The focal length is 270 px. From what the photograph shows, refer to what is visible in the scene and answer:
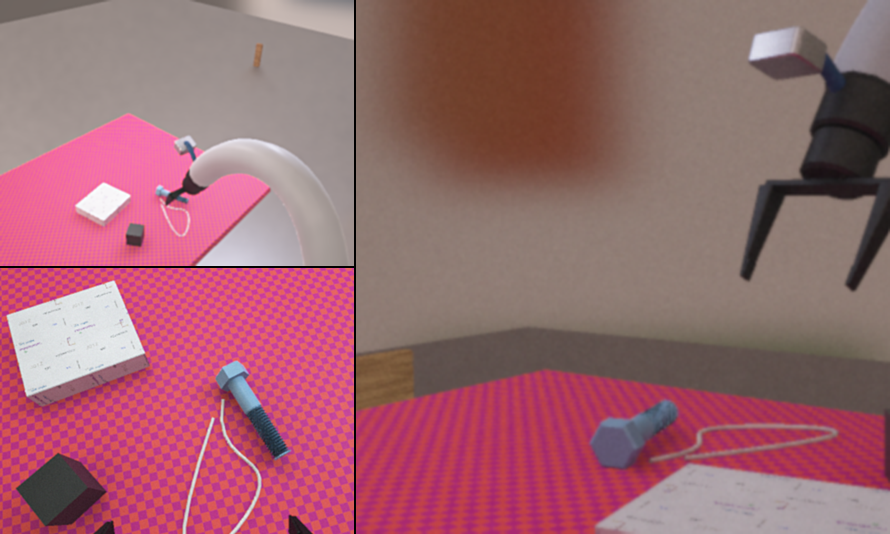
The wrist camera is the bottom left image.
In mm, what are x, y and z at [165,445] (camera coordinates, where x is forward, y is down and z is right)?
(289, 48, -11)

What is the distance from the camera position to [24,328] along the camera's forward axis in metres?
0.338

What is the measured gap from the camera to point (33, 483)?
24.5 centimetres

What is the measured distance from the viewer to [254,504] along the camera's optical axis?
24.9 centimetres

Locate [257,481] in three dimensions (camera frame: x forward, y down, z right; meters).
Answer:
(0.257, 0.083, 0.083)

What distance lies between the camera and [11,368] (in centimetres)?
35.2

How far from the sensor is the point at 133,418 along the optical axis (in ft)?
1.004

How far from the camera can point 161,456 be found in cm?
28.4

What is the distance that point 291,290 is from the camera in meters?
0.353

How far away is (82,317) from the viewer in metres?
0.335

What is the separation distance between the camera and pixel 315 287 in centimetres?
35.1
